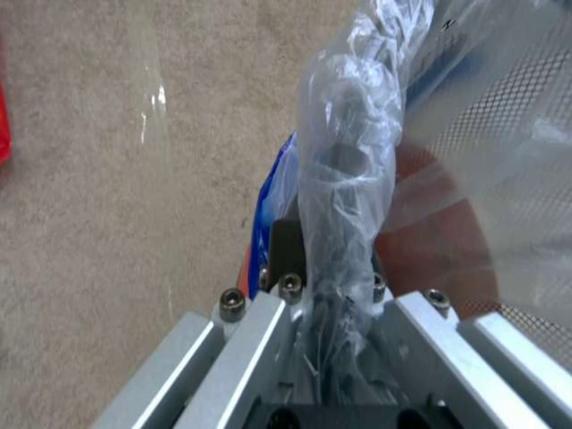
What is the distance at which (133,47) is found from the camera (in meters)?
0.445

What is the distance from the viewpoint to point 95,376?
322 mm

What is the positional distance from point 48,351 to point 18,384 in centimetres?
3.1

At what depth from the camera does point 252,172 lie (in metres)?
0.444

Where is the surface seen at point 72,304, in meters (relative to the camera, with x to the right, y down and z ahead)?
(-0.246, 0.079, 0.334)

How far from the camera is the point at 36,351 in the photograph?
31.3 cm

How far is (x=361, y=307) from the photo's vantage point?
0.092m

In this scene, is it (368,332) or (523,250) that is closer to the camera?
(368,332)

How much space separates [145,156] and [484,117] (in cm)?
39.1

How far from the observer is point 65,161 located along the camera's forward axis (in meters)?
0.374

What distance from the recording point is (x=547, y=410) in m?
0.060

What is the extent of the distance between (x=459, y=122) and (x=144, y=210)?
0.361 m

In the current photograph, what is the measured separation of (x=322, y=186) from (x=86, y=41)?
48.6 centimetres

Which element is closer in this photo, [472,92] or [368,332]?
[368,332]

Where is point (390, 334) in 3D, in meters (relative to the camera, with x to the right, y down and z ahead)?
(0.032, 0.027, 0.087)

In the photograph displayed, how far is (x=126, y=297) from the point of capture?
1.153 feet

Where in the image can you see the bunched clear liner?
(348,178)

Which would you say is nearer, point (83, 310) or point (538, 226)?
point (538, 226)
